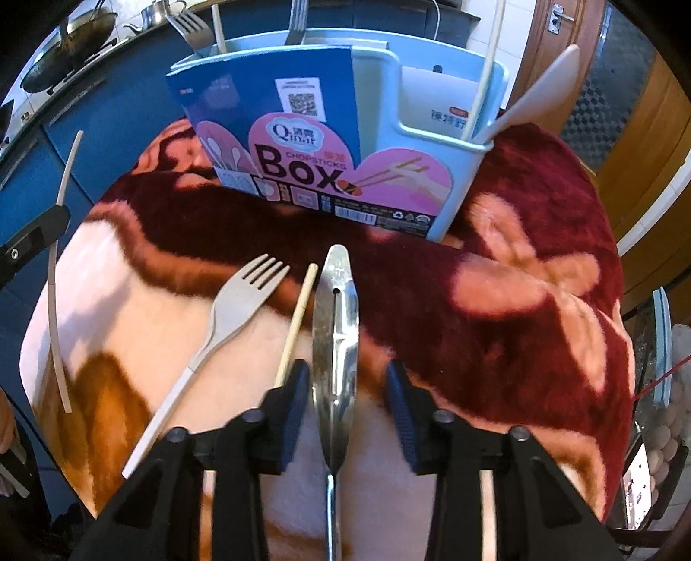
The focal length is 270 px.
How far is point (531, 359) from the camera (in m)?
0.122
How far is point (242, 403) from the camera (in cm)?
11.6
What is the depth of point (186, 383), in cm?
11.7
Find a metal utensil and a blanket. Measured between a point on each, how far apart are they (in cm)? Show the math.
Metal utensil: pixel (337, 312), depth ≈ 13.2 cm
Blanket: pixel (502, 318), depth ≈ 13.3 cm
Offset across the image ≈ 9.4 cm
Depth offset = 13.3 - 13.2 = 0.1 cm
Total distance = sqrt(offset across the image^2 + depth offset^2) = sqrt(9.4^2 + 0.1^2) = 9.4 cm
